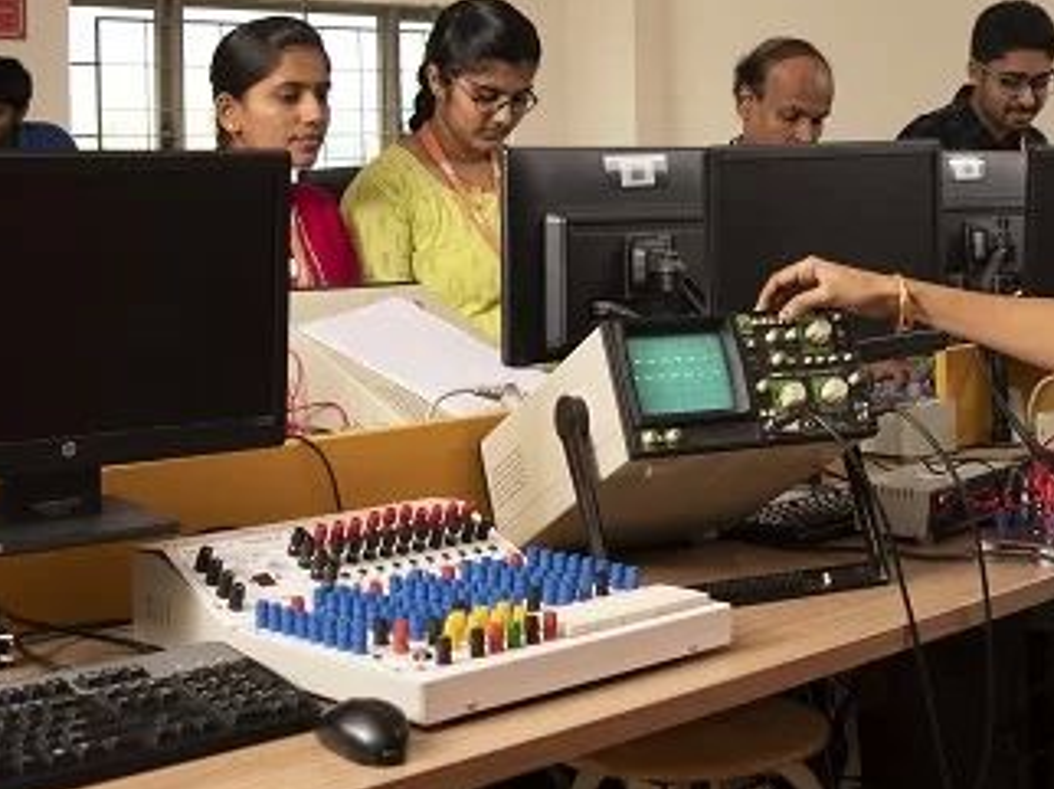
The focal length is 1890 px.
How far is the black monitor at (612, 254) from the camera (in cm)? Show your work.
Edge pixels: (555, 146), (555, 361)
Actual size ≈ 28.2 cm
Size in pixels = 361 − 146 = 215 px
Distance = focal length × actual size ÷ size in pixels = 1890 × 28.2 ÷ 215 = 247.9 cm
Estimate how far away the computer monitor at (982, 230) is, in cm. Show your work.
Edge pixels: (981, 149), (981, 290)
Actual size ≈ 22.3 cm
Size in pixels = 290 − 149 = 141 px
Distance = focal length × actual size ÷ size in pixels = 1890 × 22.3 ÷ 141 = 298.9 cm
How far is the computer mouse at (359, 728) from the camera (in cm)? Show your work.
Edge pixels: (319, 732), (410, 732)
Actual size ≈ 7.1 cm
Size in pixels = 410 − 319 = 91 px
Distance = focal length × actual size ÷ size in pixels = 1890 × 7.1 ÷ 91 = 147.5 cm
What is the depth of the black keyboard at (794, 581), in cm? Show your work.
Edge pixels: (709, 595), (886, 570)
Actual size ≈ 18.8 cm
Size in pixels = √((886 − 709)² + (595 − 570)²) = 179 px
Distance = focal length × actual size ÷ size in pixels = 1890 × 18.8 ÷ 179 = 198.5 cm
